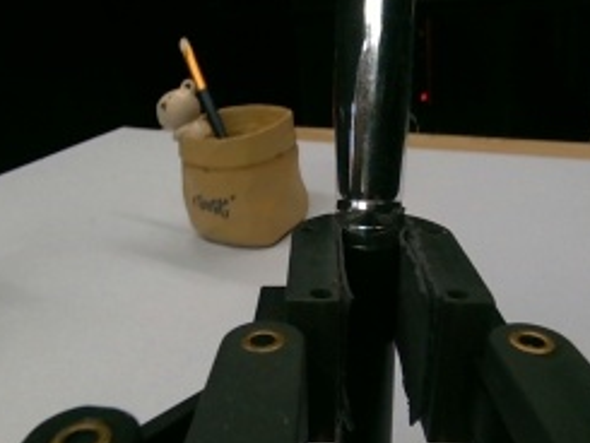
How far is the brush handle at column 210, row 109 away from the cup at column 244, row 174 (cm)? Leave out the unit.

5.8

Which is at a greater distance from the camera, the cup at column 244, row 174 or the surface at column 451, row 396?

cup at column 244, row 174

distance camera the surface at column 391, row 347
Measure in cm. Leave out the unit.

9.4

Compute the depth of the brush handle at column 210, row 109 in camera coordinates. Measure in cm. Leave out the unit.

34.9

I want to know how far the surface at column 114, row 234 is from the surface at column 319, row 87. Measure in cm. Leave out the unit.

128.9

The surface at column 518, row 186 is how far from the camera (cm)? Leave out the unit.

36.5

